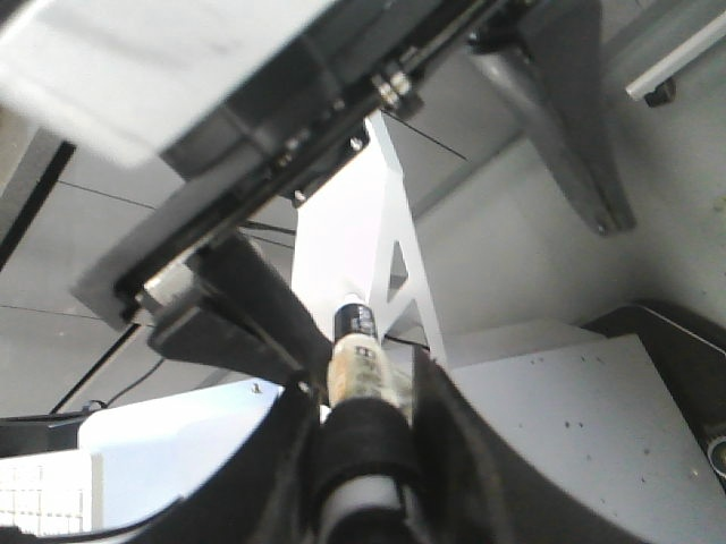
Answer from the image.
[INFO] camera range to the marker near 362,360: 0.14 m
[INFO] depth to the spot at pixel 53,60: 0.06 m
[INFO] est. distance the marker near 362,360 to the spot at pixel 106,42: 0.09 m
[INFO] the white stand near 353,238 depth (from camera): 0.49 m
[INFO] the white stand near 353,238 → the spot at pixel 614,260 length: 0.66 m
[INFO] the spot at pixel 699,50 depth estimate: 0.91 m
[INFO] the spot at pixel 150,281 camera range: 0.16 m
